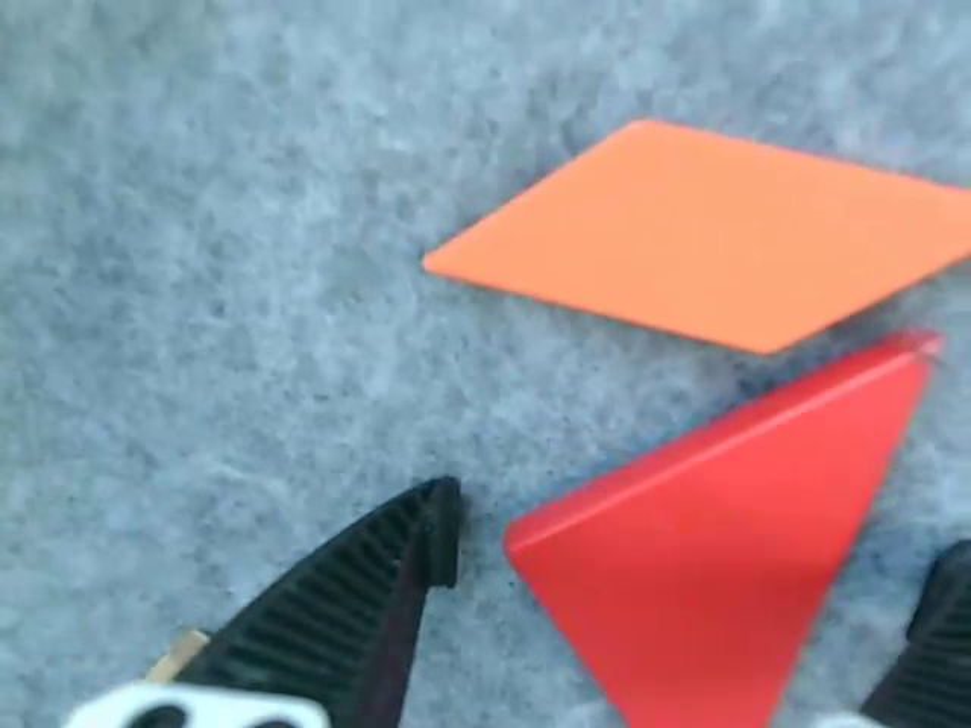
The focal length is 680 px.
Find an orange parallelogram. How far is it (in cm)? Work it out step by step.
Position in the image: (713, 234)
Opposite edges: (679, 334), (722, 136)
Size in the image = sqrt((722 - 679)**2 + (334 - 136)**2) = 203 px
Actual size ~ 2.5 cm
Distance = focal length * actual size / size in the image = 680 * 2.5 / 203 = 8.4 cm
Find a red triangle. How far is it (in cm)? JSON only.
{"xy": [759, 502], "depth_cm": 9.7}
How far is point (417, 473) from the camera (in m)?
0.115
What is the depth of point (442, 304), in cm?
10.4
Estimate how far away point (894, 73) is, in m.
0.085
